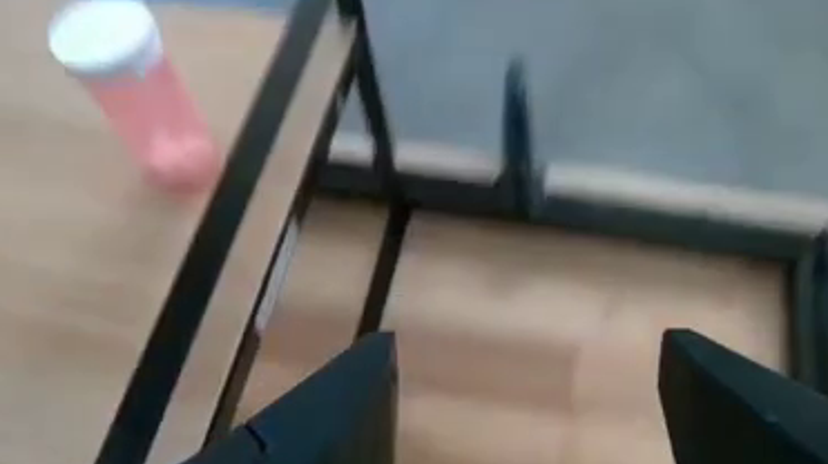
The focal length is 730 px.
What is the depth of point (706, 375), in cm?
9.0
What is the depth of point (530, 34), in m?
1.490
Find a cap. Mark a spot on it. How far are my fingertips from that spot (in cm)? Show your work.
Where the fingertips would meet: at (542, 358), depth ≈ 10.9 cm
Cap: at (103, 36), depth ≈ 18.8 cm
Ahead = object depth - fingertip depth = 18.8 - 10.9 = 7.9 cm
Right of the fingertips ≈ -10.7 cm
Down from the fingertips ≈ -7.0 cm
Straight-line distance = √(ahead² + right² + down²) = √(7.9² + (-10.7)² + (-7.0)²) = 15.0 cm
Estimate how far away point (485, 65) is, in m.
1.455
